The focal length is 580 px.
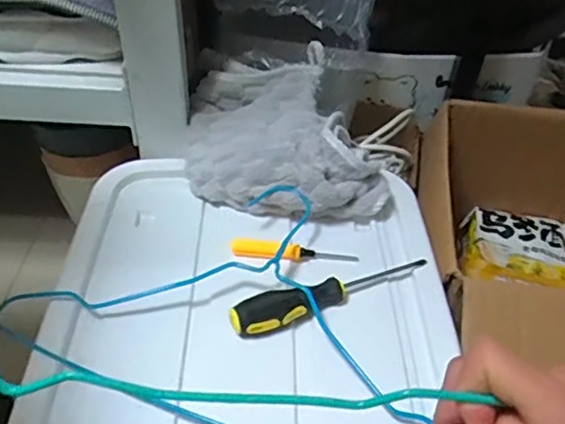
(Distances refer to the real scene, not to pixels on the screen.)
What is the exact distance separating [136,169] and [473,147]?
0.49m

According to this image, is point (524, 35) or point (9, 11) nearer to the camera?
point (9, 11)

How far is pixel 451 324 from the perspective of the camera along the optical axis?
1.787ft

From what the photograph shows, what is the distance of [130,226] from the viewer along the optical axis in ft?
2.03

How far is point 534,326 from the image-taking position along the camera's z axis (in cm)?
53.9

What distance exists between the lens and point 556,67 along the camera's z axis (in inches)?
53.80

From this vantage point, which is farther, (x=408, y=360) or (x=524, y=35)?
(x=524, y=35)

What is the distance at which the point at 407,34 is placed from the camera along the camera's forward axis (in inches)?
44.38

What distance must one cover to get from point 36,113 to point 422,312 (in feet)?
1.59

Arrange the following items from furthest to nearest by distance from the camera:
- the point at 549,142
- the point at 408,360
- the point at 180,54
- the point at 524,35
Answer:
the point at 524,35
the point at 549,142
the point at 180,54
the point at 408,360

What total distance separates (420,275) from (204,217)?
239 mm

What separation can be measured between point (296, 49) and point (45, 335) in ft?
1.57

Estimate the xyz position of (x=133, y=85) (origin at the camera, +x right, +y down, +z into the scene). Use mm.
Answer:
(-165, -139, 640)

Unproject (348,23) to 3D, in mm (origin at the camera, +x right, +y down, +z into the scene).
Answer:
(81, -231, 713)

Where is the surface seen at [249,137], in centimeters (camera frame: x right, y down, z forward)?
(-3.6, -8.2, 63.9)

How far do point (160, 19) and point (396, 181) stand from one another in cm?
31.7

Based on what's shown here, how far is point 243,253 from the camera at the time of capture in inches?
23.17

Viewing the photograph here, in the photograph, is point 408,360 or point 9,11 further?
point 9,11

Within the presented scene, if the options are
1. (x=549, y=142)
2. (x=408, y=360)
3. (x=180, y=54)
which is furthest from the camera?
(x=549, y=142)

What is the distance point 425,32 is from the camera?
109.8cm

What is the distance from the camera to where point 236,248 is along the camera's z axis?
0.59 meters

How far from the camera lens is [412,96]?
86.2 centimetres

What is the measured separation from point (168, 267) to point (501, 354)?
38.3 centimetres
